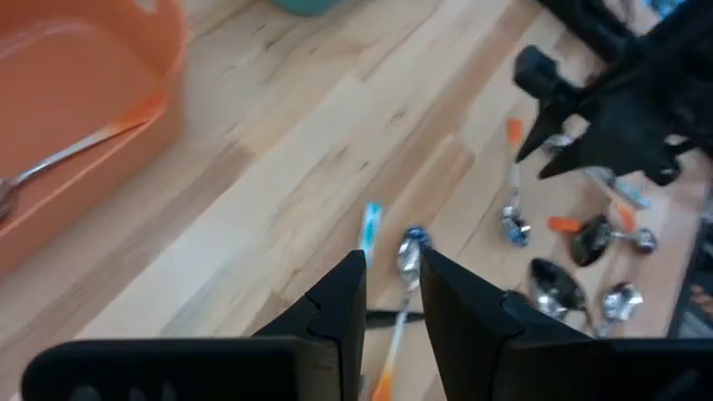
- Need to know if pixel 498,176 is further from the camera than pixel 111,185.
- yes
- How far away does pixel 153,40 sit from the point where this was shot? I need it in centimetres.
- 29.5 cm
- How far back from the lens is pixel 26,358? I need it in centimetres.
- 25.8 cm
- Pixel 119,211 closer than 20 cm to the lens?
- no
